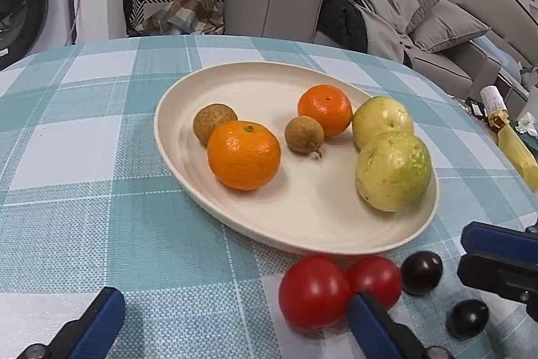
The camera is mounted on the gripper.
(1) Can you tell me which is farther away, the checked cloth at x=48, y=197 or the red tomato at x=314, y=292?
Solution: It's the checked cloth.
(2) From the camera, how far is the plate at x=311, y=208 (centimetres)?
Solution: I'd say 16.8 cm.
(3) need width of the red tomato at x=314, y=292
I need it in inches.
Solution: About 1.2 in across.
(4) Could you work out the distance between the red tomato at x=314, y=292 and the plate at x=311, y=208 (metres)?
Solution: Best guess: 0.070 m.
